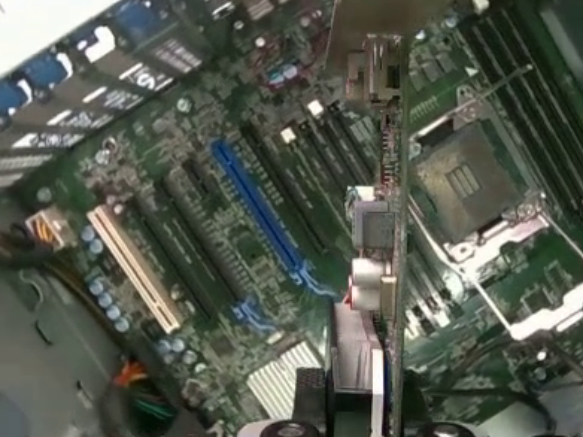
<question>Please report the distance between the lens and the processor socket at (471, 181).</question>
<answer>Around 35.6cm.</answer>
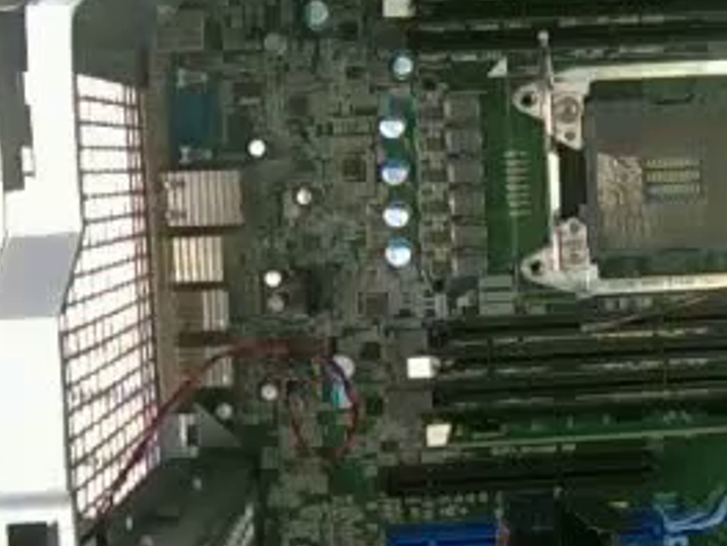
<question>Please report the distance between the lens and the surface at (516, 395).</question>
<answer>Around 35.9cm.</answer>
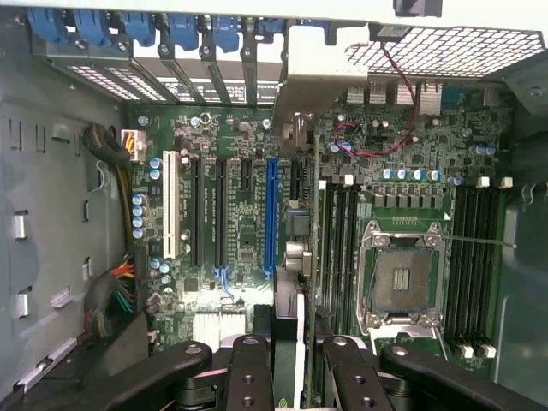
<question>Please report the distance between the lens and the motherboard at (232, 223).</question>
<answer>Around 28.4cm.</answer>
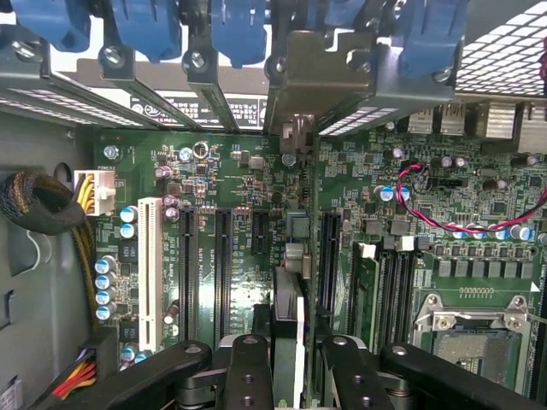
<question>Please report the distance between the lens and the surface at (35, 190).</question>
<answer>Around 14.3cm.</answer>
